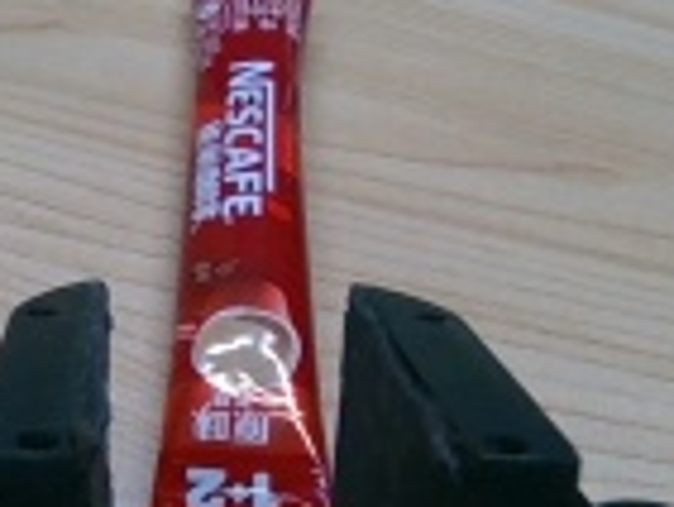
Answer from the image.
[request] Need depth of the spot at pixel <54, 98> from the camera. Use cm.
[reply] ~19.9 cm
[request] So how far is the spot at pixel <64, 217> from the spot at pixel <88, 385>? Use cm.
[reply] ~10.2 cm
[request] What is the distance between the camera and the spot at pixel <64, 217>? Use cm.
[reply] ~17.9 cm
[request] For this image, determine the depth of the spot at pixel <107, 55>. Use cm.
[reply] ~21.0 cm
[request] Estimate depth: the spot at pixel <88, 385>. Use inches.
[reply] ~3.2 in
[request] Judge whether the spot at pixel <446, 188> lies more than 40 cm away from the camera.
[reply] Nope
